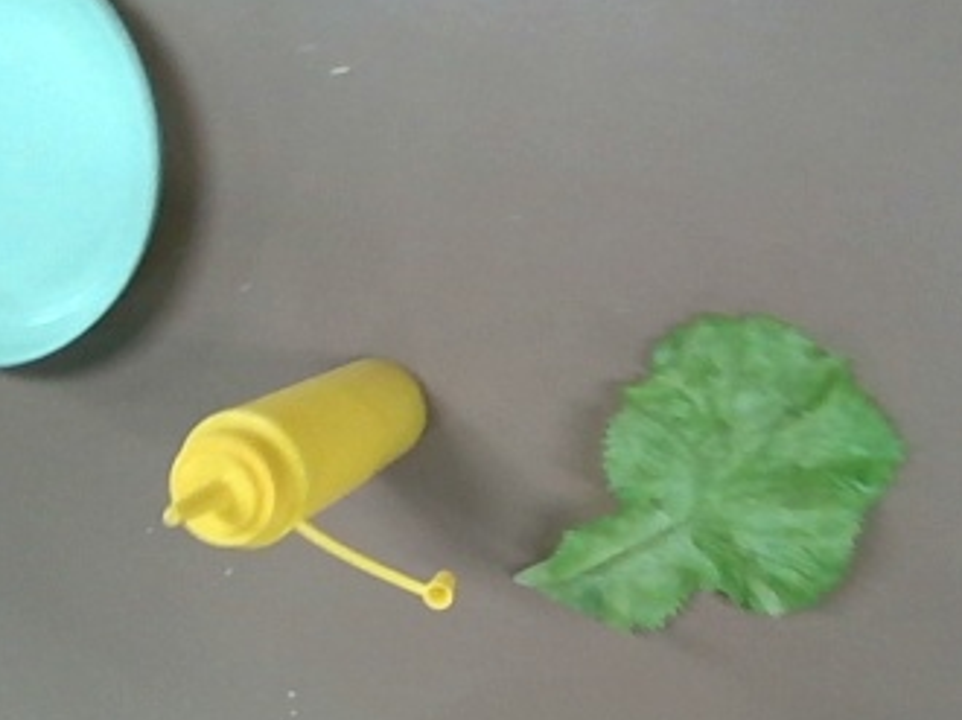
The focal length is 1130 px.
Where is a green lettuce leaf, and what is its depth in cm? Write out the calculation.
Position in the image: (747, 456)
Opposite edges: (651, 627), (815, 344)
Apparent size = √((815 − 651)² + (627 − 344)²) = 327 px
Real size ≈ 14.0 cm
Distance from the camera = focal length × real size / apparent size = 1130 × 14.0 / 327 = 48.4 cm
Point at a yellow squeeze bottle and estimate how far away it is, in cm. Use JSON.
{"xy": [260, 464], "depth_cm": 36.7}
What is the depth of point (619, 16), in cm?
45.8
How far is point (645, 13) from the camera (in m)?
0.455
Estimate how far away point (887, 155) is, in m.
0.442
